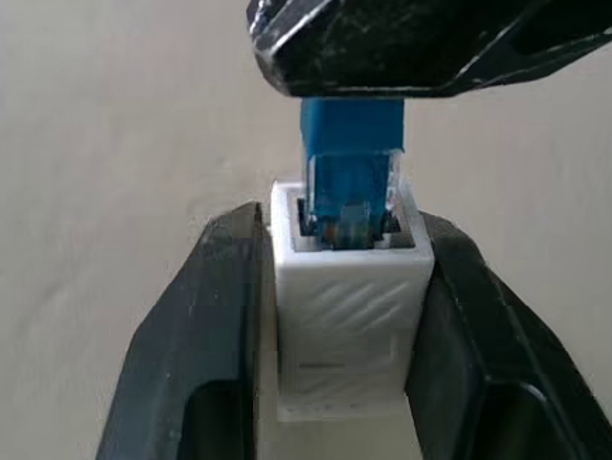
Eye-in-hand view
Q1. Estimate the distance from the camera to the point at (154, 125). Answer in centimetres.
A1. ~11.3 cm

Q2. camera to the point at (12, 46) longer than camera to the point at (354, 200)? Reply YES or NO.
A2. YES

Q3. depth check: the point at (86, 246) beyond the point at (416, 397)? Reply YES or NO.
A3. YES

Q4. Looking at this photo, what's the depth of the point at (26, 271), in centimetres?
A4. ~9.7 cm

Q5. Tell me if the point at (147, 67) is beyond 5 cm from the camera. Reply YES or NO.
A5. YES

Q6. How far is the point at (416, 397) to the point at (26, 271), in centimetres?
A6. ~6.9 cm

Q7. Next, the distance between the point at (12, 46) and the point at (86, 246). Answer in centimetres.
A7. ~4.6 cm

